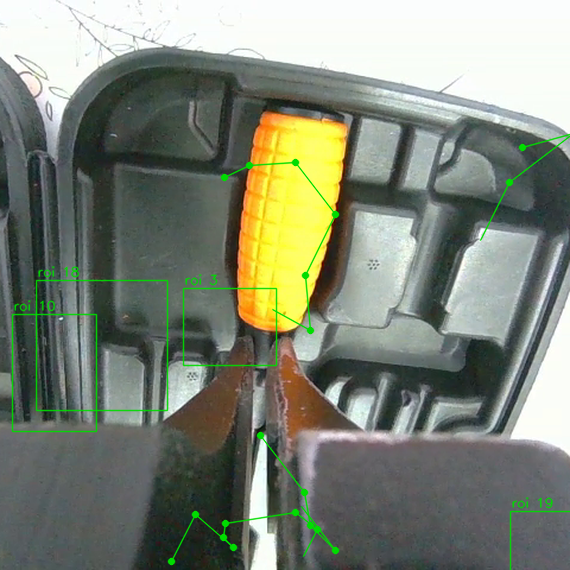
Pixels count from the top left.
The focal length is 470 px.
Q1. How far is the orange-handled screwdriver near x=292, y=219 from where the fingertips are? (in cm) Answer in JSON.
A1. {"result_cm": 5.5}

